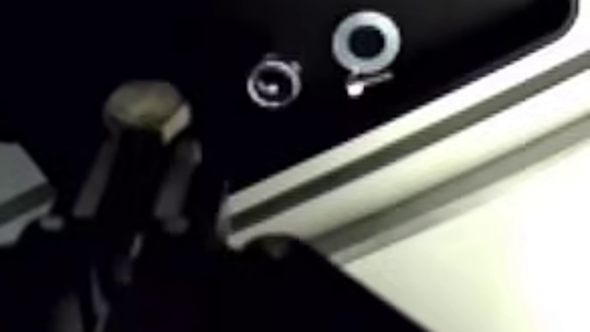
Input: the washer at 376,23 how wide
Output: Approximately 2.3 centimetres
